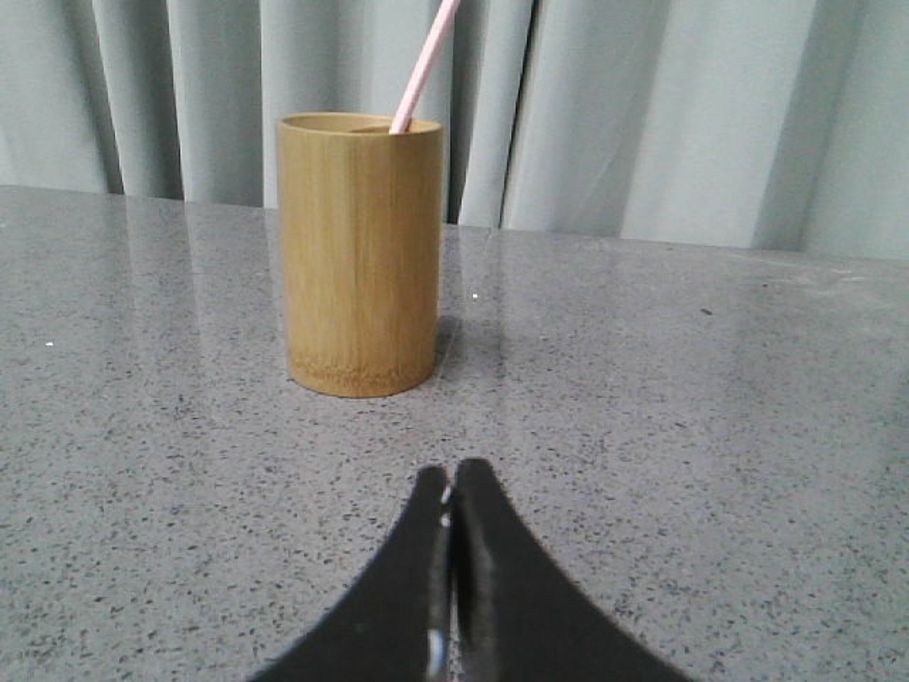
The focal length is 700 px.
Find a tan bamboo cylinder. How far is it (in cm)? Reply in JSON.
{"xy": [360, 256], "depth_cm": 31.8}
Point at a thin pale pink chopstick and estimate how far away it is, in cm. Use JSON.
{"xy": [422, 64], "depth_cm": 35.9}
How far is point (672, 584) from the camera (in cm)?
23.9
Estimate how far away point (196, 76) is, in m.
0.679
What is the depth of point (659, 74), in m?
0.644
